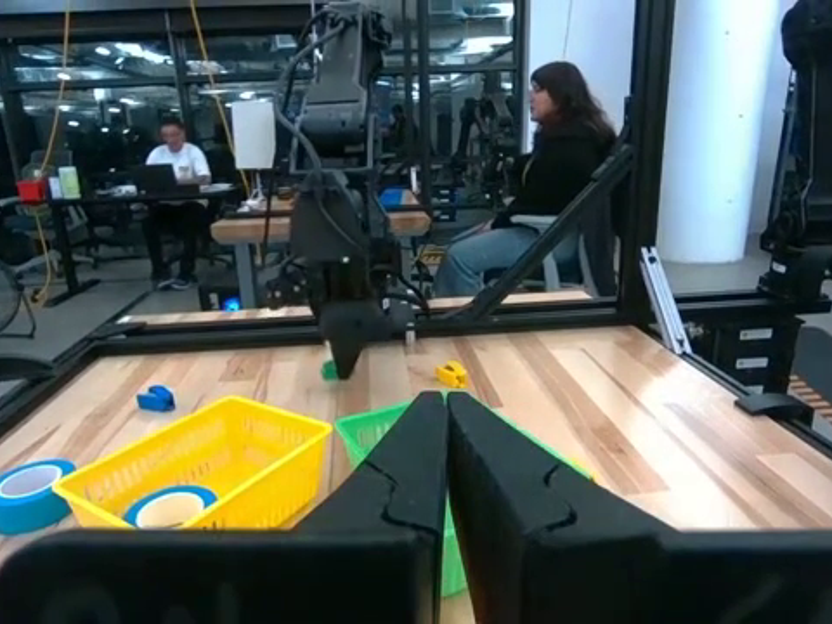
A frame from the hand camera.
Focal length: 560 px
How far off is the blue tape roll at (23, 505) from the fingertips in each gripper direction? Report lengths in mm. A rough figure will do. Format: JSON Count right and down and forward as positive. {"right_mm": -274, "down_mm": 203, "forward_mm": 226}
